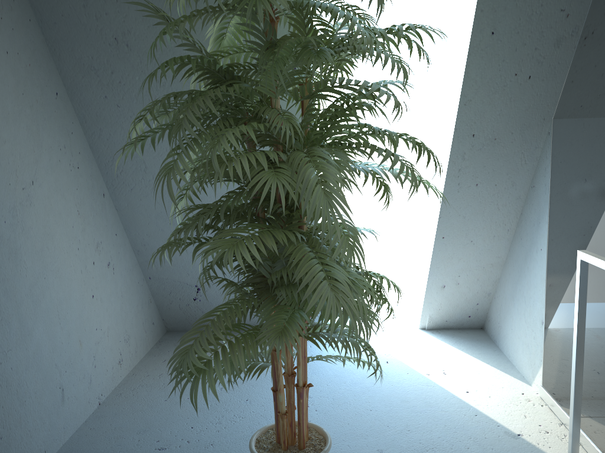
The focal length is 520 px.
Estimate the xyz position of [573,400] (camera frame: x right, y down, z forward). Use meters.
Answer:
(1.02, 0.66, 1.98)

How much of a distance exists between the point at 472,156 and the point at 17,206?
6.66ft

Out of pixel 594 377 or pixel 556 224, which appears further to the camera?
pixel 556 224

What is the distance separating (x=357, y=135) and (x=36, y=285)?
1.45 metres

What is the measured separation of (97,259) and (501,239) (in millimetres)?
2204

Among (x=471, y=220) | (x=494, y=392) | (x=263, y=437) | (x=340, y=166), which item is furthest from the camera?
(x=471, y=220)

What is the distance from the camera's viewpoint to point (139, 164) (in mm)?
2680

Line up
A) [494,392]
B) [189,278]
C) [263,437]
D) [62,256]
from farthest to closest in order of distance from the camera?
[189,278]
[494,392]
[62,256]
[263,437]

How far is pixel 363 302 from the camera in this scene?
4.39ft

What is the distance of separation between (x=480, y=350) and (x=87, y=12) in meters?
2.79

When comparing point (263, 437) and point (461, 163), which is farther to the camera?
point (461, 163)

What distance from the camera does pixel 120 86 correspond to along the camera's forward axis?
236 centimetres

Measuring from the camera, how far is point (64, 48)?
7.36 feet

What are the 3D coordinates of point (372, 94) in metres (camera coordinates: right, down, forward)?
(0.20, -0.37, 1.46)

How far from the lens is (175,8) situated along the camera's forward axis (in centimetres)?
211

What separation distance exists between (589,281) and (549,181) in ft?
1.87

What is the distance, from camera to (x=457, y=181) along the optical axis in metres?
2.70

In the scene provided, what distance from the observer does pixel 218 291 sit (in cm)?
340

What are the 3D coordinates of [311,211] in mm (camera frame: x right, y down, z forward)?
(20, -35, 1207)

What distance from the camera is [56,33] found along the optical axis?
2.20 meters

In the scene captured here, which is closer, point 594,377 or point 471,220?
point 594,377

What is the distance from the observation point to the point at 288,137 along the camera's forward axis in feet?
4.63

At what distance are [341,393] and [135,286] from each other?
1388mm
